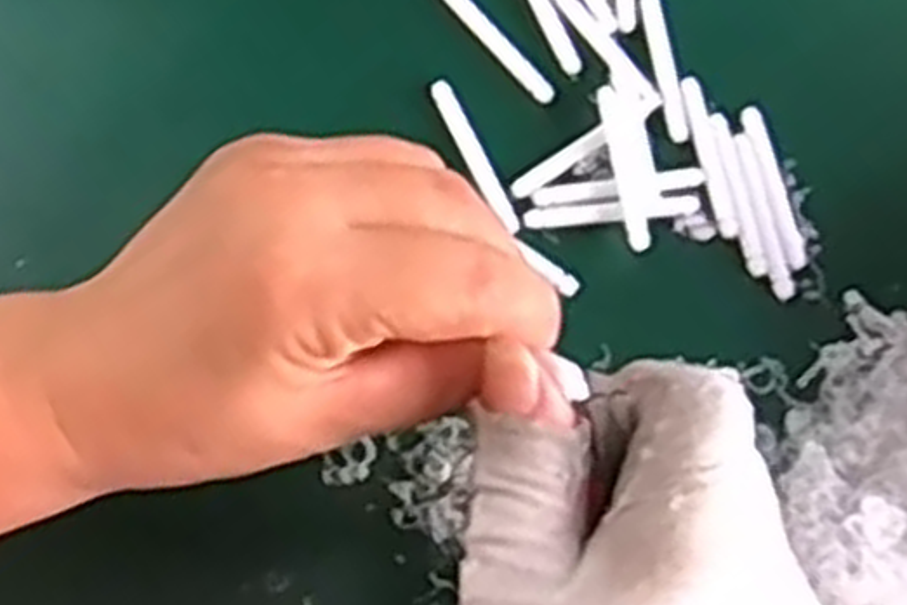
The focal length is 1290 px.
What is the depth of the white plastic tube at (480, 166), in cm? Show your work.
Opposite edges: (435, 81), (515, 234)
True size: about 5.9 cm
Apparent size = sqrt((515 - 435)^2 + (234 - 81)^2) = 173 px
Depth = focal length * true size / apparent size = 1290 * 5.9 / 173 = 44.0 cm
